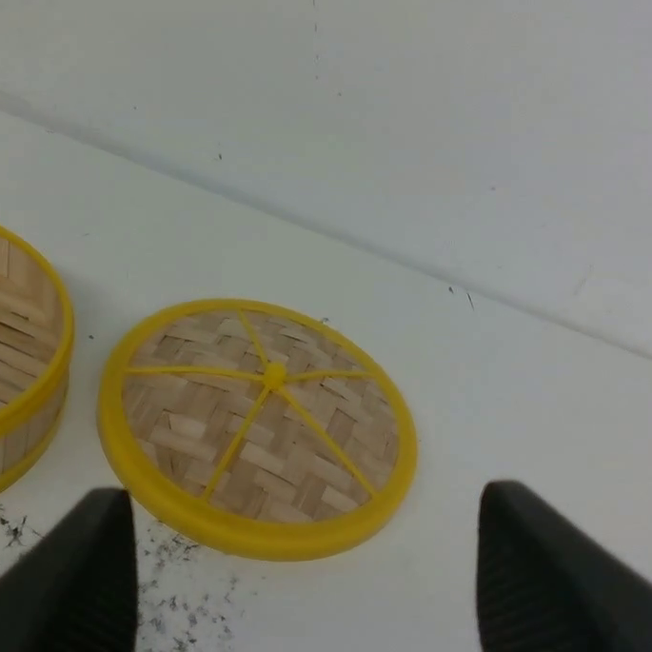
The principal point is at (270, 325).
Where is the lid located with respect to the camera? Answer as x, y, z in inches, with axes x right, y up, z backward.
(-0.3, -2.8, -21.5)
